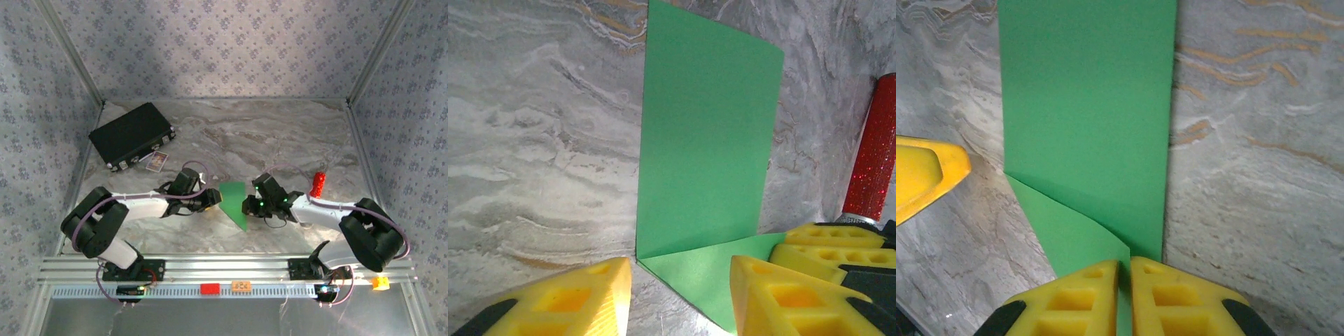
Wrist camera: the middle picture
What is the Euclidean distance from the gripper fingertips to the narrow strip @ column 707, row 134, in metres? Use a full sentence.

The distance separating the narrow strip @ column 707, row 134 from the fingertips is 0.065 m.

